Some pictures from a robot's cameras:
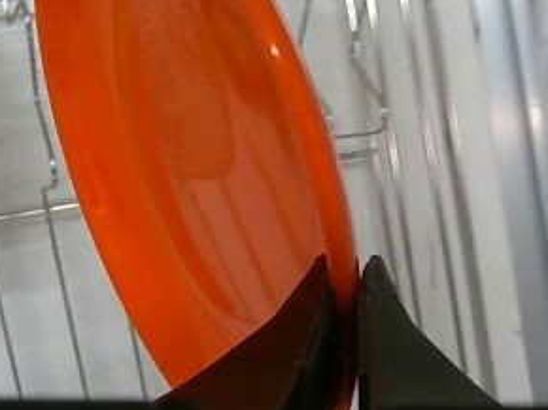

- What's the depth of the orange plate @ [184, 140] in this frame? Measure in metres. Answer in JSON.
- {"result_m": 0.212}
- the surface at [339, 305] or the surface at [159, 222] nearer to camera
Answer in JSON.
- {"result": "surface at [339, 305]"}
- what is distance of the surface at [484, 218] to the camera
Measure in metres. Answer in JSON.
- {"result_m": 0.464}
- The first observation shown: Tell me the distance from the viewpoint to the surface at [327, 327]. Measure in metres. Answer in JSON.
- {"result_m": 0.104}
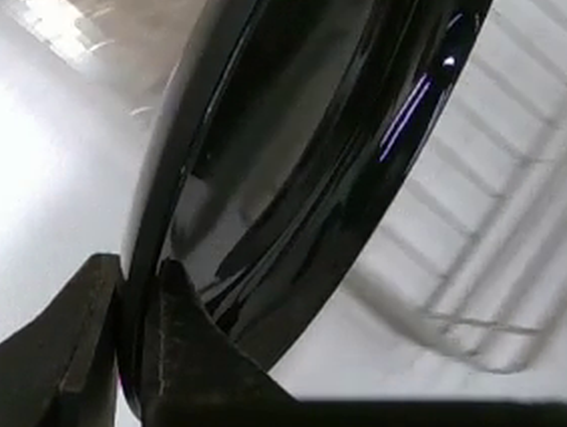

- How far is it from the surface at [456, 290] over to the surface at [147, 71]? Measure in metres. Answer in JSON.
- {"result_m": 0.226}
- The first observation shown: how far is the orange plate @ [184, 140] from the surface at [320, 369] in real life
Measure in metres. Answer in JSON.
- {"result_m": 0.132}
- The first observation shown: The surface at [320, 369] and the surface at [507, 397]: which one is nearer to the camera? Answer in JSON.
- {"result": "surface at [320, 369]"}
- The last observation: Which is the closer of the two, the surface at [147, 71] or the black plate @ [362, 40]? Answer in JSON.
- {"result": "black plate @ [362, 40]"}
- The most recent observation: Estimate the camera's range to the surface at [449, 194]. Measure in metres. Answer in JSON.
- {"result_m": 0.497}
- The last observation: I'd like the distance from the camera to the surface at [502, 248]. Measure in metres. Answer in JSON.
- {"result_m": 0.503}
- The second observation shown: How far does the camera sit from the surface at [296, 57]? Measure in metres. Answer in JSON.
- {"result_m": 0.180}
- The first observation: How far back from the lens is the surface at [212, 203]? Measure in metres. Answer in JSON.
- {"result_m": 0.212}
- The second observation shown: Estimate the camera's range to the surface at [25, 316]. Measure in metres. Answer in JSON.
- {"result_m": 0.406}
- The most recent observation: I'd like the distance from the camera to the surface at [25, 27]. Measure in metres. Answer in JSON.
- {"result_m": 0.424}
